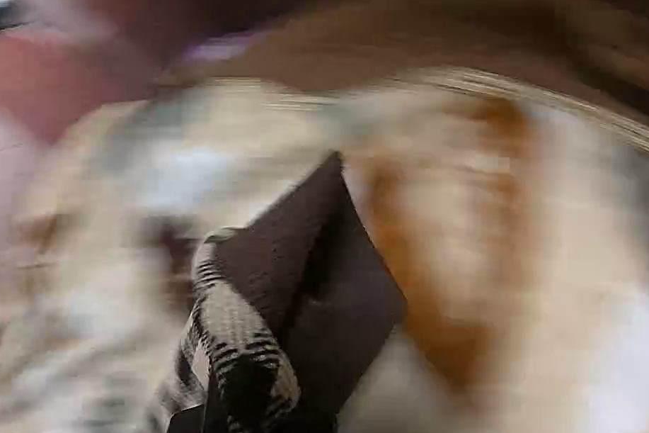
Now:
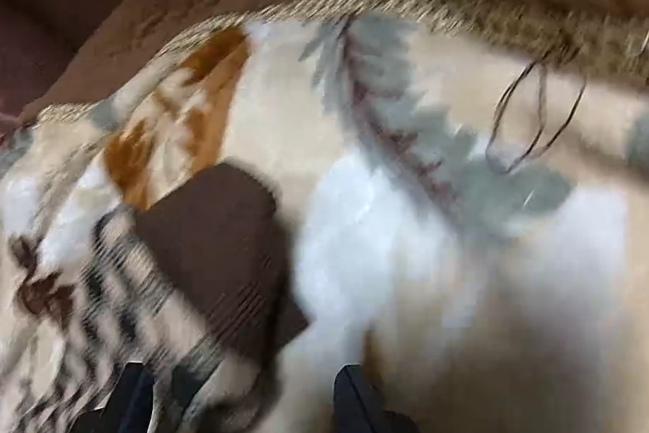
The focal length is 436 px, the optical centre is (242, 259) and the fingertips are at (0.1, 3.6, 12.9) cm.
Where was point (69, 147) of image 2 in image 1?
[284, 139]
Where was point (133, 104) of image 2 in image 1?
[391, 126]
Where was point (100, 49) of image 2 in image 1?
[316, 40]
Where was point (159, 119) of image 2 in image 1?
[436, 161]
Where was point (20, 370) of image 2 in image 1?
[118, 363]
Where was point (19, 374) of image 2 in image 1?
[116, 366]
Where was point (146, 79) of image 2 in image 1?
[402, 104]
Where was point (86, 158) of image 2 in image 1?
[302, 159]
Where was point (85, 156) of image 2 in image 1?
[301, 157]
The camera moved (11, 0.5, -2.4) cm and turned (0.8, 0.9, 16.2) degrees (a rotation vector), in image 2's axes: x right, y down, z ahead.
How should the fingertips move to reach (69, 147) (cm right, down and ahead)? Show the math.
In image 1: (284, 139)
Lens distortion: too large to triangulate
Depth by eye ~ 26.0 cm
Right of the camera ~ -11.2 cm
Down from the camera ~ -7.2 cm
From the fingertips = (right, down, depth) - fingertips = (-11.2, -7.2, 26.0) - (0.1, 3.6, 12.9) = (-11.3, -10.8, 13.1) cm
Would the fingertips close on that exact spot? no
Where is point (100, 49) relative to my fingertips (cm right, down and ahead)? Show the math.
In image 1: (316, 40)
Lens distortion: too large to triangulate
Depth by eye ~ 28.2 cm
Right of the camera ~ -10.5 cm
Down from the camera ~ -15.4 cm
From the fingertips = (right, down, depth) - fingertips = (-10.5, -15.4, 28.2) - (0.1, 3.6, 12.9) = (-10.6, -19.0, 15.3) cm
Would the fingertips close on that exact spot? no
